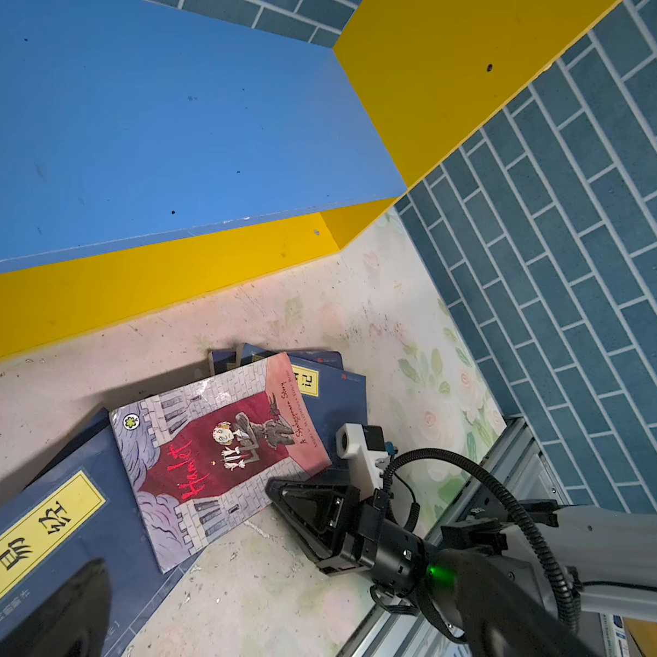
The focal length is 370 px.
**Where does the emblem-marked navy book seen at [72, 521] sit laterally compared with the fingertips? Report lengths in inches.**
Compared with the fingertips, the emblem-marked navy book seen at [72, 521] sits off to the side by 6.0 in left.

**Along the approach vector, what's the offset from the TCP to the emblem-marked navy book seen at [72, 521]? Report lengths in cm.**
The approach-axis offset between the TCP and the emblem-marked navy book seen at [72, 521] is 13.3 cm.

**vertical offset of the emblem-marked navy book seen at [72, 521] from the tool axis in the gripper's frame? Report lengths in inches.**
For the arm to point straight at the emblem-marked navy book seen at [72, 521], its up/down shift in the gripper's own frame is 5.2 in down.

